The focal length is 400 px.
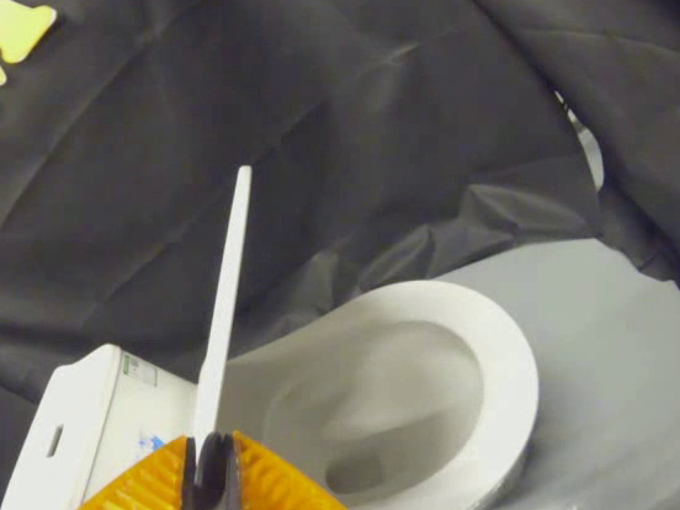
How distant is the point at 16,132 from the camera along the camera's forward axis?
0.650 m

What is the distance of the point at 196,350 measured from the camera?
1263 mm

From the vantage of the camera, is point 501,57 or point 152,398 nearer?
point 152,398

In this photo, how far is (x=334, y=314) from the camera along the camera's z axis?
21.14 inches

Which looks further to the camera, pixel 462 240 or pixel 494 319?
pixel 462 240

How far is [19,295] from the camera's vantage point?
2.982 ft

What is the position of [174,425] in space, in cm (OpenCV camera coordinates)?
(-23.6, 30.1, 51.4)

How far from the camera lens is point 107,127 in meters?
0.738

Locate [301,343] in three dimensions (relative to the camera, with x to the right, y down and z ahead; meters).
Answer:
(-0.051, 0.141, 0.545)

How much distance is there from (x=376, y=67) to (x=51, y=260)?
1031mm

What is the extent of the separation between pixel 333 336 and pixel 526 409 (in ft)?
0.978

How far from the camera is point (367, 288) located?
48.86 inches

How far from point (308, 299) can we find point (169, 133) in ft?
2.342

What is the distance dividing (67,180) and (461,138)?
96.9 cm

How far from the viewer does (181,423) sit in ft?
1.740

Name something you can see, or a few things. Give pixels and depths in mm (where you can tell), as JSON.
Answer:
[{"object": "open bowl", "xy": [399, 402]}, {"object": "tank", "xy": [85, 433], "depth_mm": 372}]

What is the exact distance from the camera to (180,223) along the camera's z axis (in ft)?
3.119

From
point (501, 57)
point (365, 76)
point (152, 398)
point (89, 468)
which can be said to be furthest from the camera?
point (365, 76)
